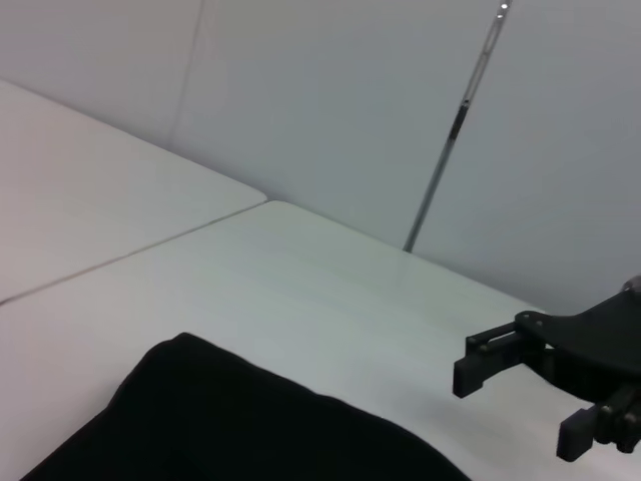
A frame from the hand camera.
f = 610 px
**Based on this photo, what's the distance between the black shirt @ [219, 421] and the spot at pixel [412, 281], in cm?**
42

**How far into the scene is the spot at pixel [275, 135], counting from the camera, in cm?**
85

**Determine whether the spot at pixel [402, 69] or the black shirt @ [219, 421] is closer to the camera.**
black shirt @ [219, 421]

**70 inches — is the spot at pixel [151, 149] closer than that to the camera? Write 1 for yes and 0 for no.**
1

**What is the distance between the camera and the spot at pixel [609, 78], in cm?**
69

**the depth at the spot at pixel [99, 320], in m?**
0.45

